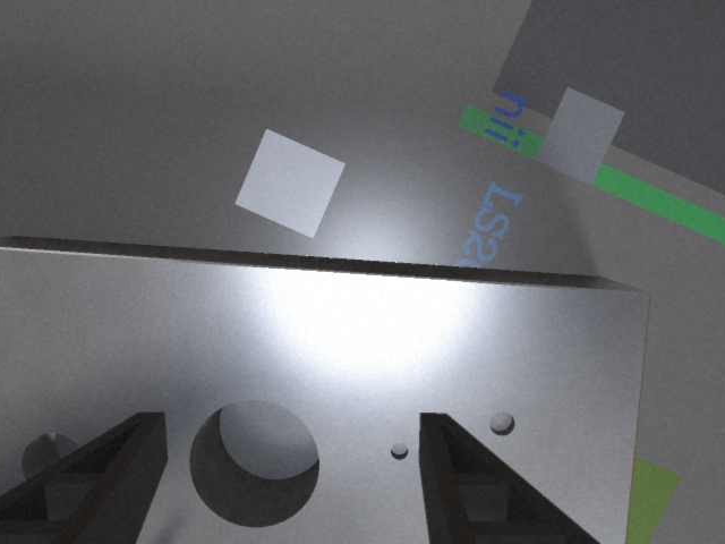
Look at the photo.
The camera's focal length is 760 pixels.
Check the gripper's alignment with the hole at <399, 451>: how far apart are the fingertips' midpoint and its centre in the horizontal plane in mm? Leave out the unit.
27
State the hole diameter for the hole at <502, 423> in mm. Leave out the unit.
6
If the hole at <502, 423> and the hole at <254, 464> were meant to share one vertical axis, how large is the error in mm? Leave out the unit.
58
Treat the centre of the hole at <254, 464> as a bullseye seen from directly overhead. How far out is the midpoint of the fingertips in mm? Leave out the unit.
30
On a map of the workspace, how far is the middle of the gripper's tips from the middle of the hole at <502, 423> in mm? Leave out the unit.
43
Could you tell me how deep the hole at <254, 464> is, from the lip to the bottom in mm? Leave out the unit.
32
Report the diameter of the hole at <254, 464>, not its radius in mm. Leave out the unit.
30
